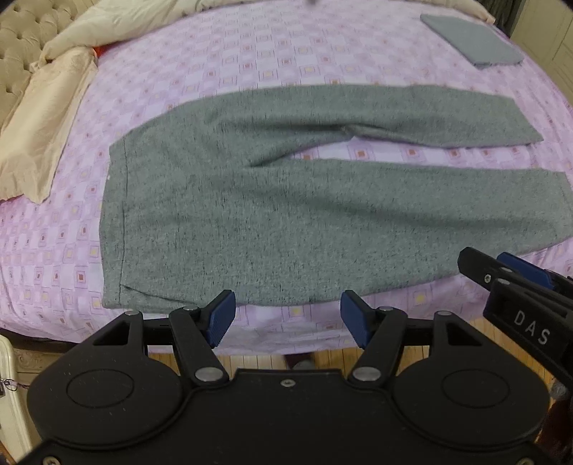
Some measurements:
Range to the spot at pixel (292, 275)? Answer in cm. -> The depth is 32.5 cm.
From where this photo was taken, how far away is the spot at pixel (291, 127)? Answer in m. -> 0.381 m from the camera.
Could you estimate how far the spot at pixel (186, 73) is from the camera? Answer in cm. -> Close to 46.9 cm.
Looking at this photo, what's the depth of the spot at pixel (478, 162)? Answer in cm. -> Somewhere near 33.8 cm.
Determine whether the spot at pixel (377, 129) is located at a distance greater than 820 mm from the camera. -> No
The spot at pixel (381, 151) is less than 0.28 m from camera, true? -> No
